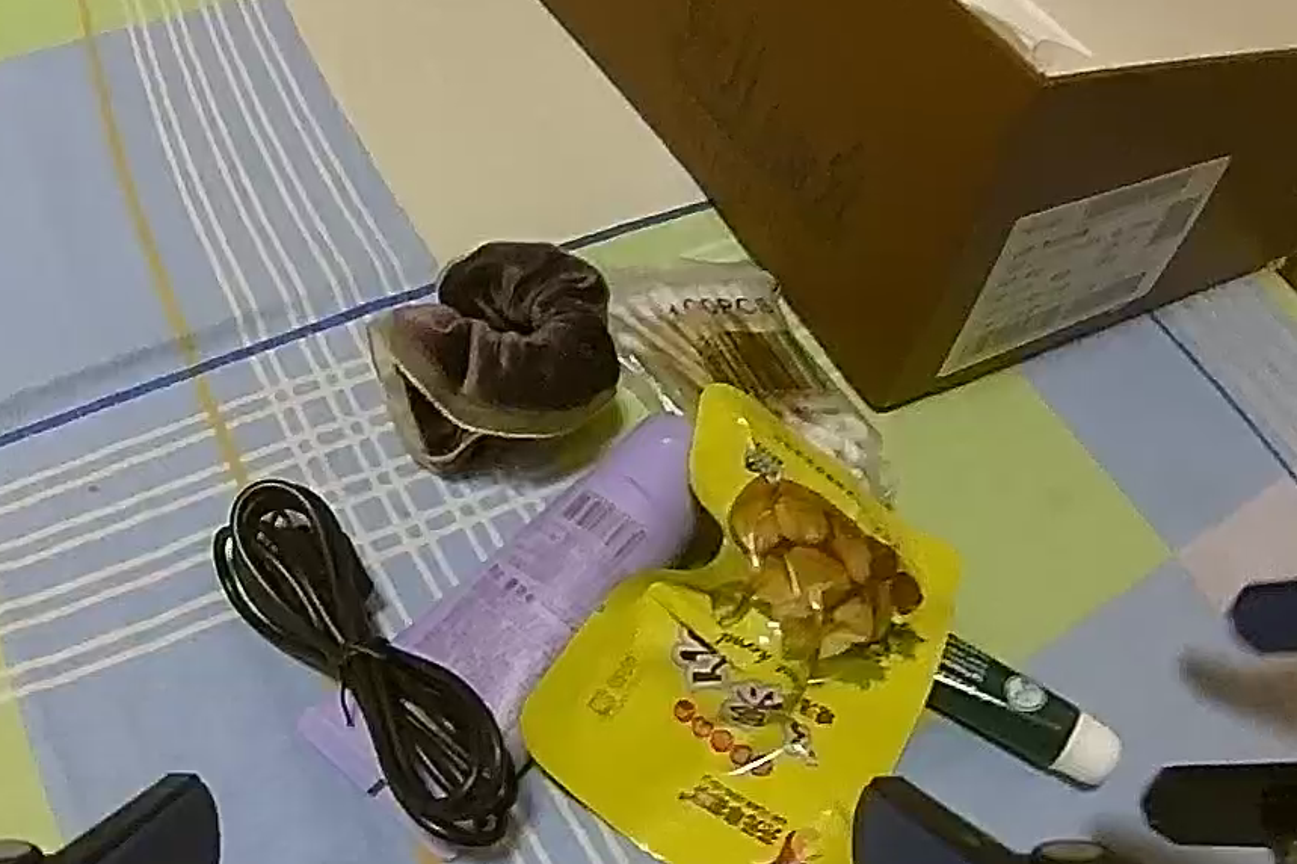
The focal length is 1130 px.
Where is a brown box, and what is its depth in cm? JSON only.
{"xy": [862, 159], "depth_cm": 27.2}
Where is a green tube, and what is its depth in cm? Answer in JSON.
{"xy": [1006, 695], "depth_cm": 24.4}
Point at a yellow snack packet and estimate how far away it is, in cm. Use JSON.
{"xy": [743, 674], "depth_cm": 23.7}
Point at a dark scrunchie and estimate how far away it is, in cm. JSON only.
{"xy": [532, 327], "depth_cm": 27.6}
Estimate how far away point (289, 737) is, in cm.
23.8
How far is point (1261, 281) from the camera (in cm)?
37.0
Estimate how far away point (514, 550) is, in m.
0.25
